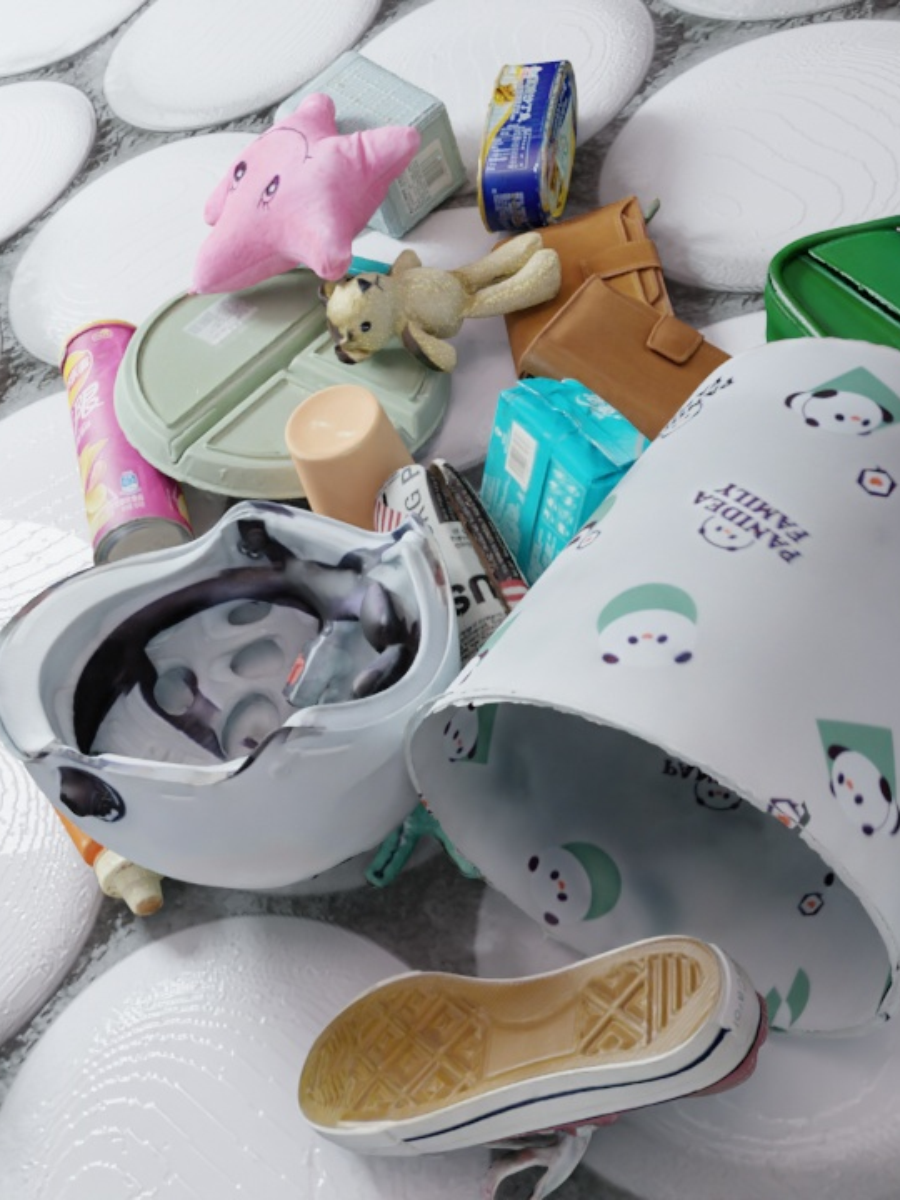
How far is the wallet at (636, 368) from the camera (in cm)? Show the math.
Edges: (546, 306), (699, 386)
Real span parallel to the image plane: about 10.2 cm
Span in pixels = sqrt((699 - 546)^2 + (386 - 306)^2) = 173 px
Focal length: about 1530 px
Depth = focal length * real span / span in pixels = 1530 * 10.2 / 173 = 90.2 cm
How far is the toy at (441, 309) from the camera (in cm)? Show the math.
Edges: (325, 315), (561, 282)
Real span parallel to the image plane: about 15.6 cm
Span in pixels = sqrt((561 - 325)^2 + (315 - 282)^2) = 238 px
Depth = focal length * real span / span in pixels = 1530 * 15.6 / 238 = 100.3 cm
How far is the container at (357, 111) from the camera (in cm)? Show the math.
Edges: (323, 70), (441, 204)
Real span parallel to the image plane: about 13.4 cm
Span in pixels = sqrt((441 - 323)^2 + (204 - 70)^2) = 179 px
Depth = focal length * real span / span in pixels = 1530 * 13.4 / 179 = 114.5 cm
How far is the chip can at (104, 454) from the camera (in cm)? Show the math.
Edges: (91, 324), (146, 552)
Real span parallel to the image plane: about 16.3 cm
Span in pixels = sqrt((146 - 91)^2 + (552 - 324)^2) = 235 px
Depth = focal length * real span / span in pixels = 1530 * 16.3 / 235 = 106.1 cm
